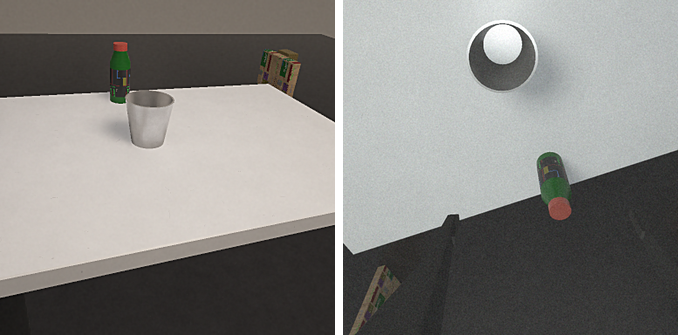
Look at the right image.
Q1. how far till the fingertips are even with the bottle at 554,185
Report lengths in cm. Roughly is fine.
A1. Looks like 27 centimeters.

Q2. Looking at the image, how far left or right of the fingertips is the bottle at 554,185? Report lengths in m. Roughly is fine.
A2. It comes to 0.06 meters to the right.

